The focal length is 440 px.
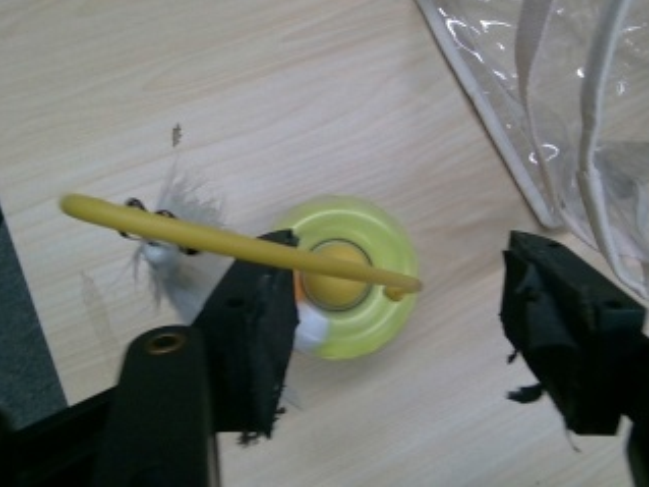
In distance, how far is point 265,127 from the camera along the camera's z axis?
304 millimetres

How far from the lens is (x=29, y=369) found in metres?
0.88

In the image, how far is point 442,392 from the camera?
274 millimetres

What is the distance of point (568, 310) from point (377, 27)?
302 mm

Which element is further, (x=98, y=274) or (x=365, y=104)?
(x=365, y=104)

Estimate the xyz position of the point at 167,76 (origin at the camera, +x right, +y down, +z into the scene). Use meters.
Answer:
(-0.106, -0.113, 0.309)

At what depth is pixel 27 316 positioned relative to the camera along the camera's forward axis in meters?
0.89

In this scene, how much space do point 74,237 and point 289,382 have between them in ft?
0.52

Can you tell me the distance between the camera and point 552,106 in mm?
315

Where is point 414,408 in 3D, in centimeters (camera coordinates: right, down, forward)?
(5.6, 10.3, 27.2)

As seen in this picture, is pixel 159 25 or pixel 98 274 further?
pixel 159 25

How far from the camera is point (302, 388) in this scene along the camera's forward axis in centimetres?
27.2

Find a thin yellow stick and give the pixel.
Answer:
[237, 243]

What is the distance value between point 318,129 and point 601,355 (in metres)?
0.26

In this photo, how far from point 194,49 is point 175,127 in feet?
0.19

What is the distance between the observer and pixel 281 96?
31.0cm

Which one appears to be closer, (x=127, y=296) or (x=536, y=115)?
(x=127, y=296)

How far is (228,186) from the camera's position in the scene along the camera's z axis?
0.29m
